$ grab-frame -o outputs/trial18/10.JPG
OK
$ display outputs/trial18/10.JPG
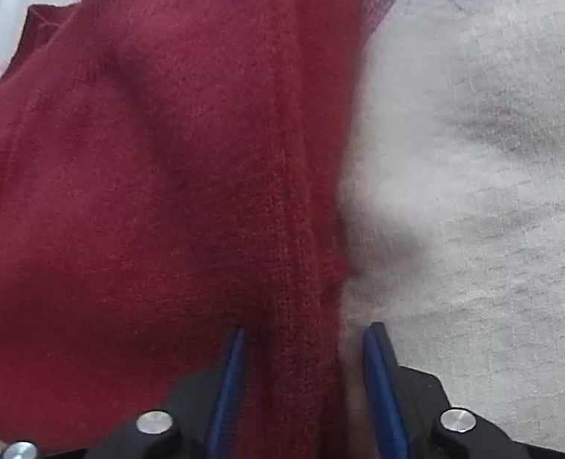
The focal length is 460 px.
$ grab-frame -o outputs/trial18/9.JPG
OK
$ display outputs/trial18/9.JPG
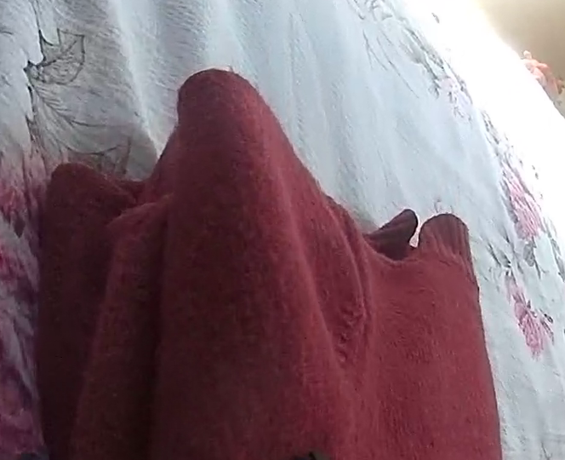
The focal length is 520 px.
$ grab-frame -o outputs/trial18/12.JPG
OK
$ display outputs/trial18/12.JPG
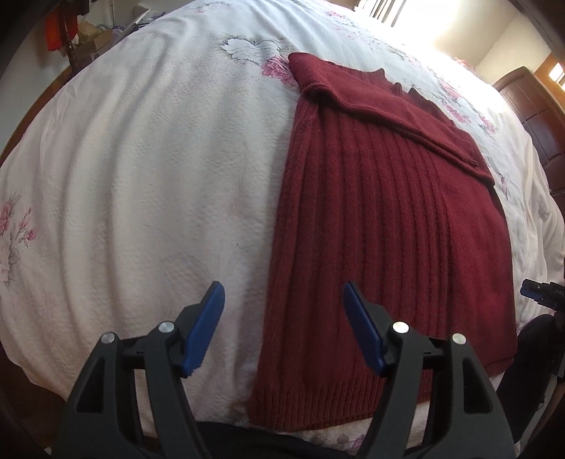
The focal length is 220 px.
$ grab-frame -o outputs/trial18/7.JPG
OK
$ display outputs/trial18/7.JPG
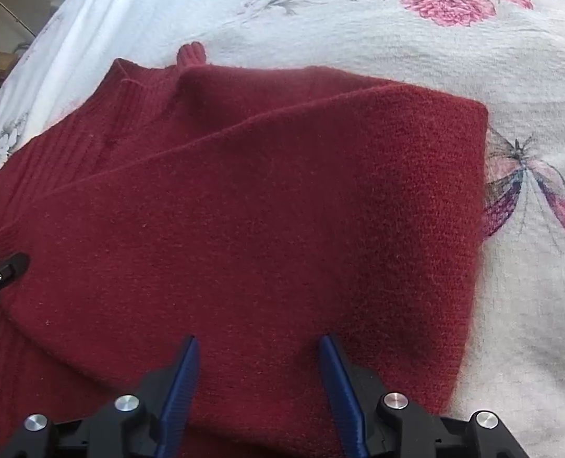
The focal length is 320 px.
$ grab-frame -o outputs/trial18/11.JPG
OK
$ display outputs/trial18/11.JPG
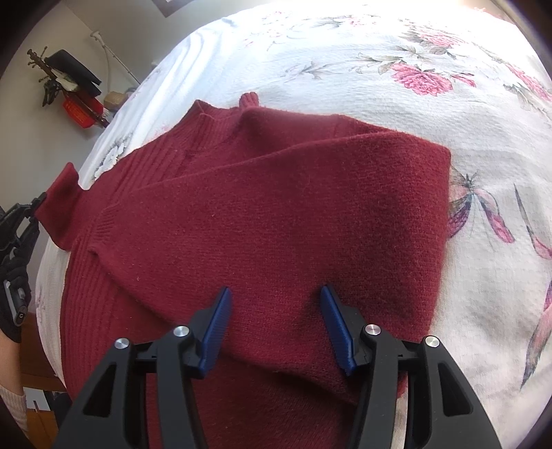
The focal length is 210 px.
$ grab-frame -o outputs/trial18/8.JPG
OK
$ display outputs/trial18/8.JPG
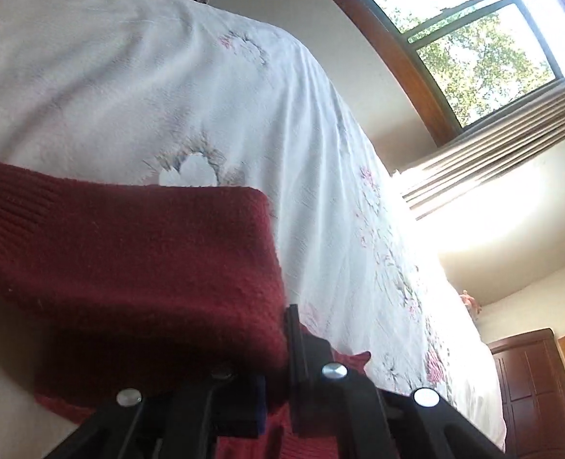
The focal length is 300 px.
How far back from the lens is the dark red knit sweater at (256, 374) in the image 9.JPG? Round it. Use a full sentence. The distance from the camera to the dark red knit sweater at (256, 374) in the image 9.JPG is 11 centimeters.
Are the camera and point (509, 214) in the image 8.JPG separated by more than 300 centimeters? nope
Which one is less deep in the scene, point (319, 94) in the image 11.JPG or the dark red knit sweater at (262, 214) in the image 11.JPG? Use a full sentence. Looking at point (319, 94) in the image 11.JPG and the dark red knit sweater at (262, 214) in the image 11.JPG, the camera sits closer to the dark red knit sweater at (262, 214) in the image 11.JPG.
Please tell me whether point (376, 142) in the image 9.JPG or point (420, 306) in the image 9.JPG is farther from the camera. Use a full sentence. Comparing how far point (376, 142) in the image 9.JPG and point (420, 306) in the image 9.JPG are from the camera, the farther is point (376, 142) in the image 9.JPG.
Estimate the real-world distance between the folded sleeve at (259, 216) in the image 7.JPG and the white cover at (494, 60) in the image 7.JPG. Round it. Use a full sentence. The segment joining the folded sleeve at (259, 216) in the image 7.JPG and the white cover at (494, 60) in the image 7.JPG has a length of 17 centimeters.
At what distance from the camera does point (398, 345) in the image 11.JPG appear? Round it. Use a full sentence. The estimated depth of point (398, 345) in the image 11.JPG from the camera is 7 centimeters.
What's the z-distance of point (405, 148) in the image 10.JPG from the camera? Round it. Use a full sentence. Point (405, 148) in the image 10.JPG is at a depth of 14 centimeters.
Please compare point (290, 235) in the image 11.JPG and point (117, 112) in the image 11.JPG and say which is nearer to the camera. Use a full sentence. Checking point (290, 235) in the image 11.JPG against point (117, 112) in the image 11.JPG, the one with less depth is point (290, 235) in the image 11.JPG.
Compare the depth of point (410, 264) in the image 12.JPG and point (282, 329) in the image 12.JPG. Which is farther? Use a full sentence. Looking at point (410, 264) in the image 12.JPG and point (282, 329) in the image 12.JPG, the one further back is point (410, 264) in the image 12.JPG.
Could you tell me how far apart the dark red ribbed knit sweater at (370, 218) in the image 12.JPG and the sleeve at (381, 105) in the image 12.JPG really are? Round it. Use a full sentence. The segment joining the dark red ribbed knit sweater at (370, 218) in the image 12.JPG and the sleeve at (381, 105) in the image 12.JPG has a length of 23 centimeters.
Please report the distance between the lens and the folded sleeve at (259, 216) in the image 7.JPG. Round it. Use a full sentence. In camera coordinates, the folded sleeve at (259, 216) in the image 7.JPG has a depth of 14 centimeters.
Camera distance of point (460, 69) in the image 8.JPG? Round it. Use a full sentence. The range from the camera to point (460, 69) in the image 8.JPG is 144 centimeters.
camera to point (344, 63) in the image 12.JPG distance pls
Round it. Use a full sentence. Seen from the camera, point (344, 63) in the image 12.JPG lies at a depth of 39 centimeters.
